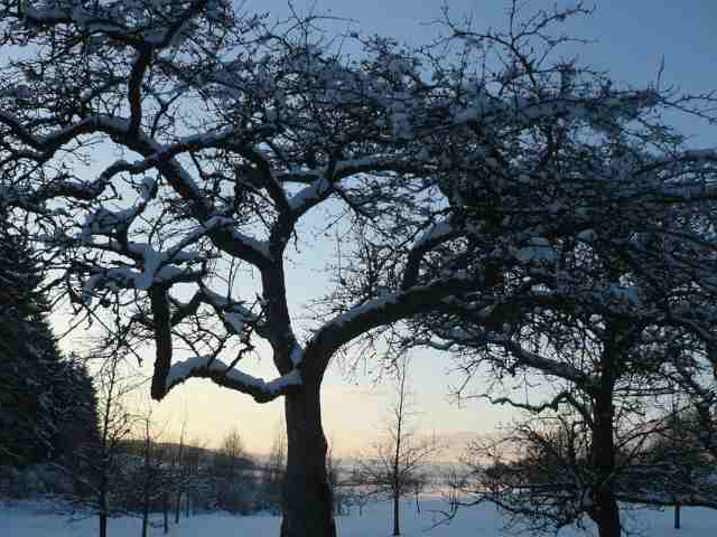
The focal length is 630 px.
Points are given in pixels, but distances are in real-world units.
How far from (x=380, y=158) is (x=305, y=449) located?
347 centimetres

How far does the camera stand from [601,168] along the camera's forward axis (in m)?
5.43

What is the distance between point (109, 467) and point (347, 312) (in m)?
18.3

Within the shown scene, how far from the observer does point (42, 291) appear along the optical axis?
494 centimetres

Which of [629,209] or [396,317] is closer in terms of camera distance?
[629,209]

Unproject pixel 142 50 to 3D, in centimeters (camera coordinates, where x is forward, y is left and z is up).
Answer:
(560, 191, 193)

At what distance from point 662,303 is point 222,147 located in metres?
4.64

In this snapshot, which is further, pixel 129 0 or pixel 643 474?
pixel 643 474

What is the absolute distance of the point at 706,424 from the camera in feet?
34.2

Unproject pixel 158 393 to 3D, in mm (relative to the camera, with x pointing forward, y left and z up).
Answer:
(6092, 1923, -1201)

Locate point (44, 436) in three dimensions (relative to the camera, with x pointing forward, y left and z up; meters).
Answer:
(32.71, 16.21, -8.70)

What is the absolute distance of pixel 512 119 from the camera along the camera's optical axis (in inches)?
204

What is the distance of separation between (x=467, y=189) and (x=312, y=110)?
1.69m

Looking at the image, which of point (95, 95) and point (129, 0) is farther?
point (95, 95)

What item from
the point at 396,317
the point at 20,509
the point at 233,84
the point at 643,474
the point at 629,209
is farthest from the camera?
the point at 20,509

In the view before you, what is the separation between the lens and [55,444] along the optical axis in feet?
115

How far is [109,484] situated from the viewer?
23535 millimetres

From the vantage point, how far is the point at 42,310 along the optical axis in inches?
216

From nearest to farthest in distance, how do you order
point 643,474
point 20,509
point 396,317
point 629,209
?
point 629,209
point 396,317
point 643,474
point 20,509

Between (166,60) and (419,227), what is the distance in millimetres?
3101

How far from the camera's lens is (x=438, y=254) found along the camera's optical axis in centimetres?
901

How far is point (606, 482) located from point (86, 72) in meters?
8.70

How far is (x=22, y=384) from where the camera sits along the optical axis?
97.2 ft
